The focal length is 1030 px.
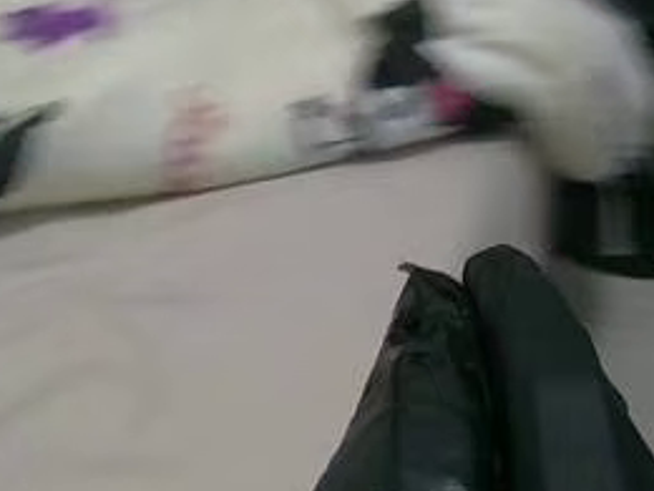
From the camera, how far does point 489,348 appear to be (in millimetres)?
86

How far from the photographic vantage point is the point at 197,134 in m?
0.809

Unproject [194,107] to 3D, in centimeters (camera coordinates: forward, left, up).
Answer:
(81.5, 10.4, 11.0)

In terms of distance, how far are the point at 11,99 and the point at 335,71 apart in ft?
0.880

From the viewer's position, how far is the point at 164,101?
2.656 ft

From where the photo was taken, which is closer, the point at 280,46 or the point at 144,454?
the point at 144,454

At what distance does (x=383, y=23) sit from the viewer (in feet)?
2.818

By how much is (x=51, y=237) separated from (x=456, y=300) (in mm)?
738

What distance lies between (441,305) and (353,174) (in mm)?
747

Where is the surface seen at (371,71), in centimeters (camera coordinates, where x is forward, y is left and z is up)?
(83.7, -3.6, 14.3)

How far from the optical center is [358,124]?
0.832m

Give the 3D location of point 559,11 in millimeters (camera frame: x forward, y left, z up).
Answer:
(908, -209, 210)

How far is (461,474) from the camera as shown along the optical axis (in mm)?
72

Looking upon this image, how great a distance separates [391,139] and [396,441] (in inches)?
30.39

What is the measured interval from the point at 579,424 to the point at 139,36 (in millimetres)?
817

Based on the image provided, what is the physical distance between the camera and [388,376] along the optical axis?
0.084m

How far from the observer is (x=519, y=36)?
0.860 meters

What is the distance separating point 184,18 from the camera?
0.874m

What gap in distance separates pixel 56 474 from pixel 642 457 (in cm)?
59.4
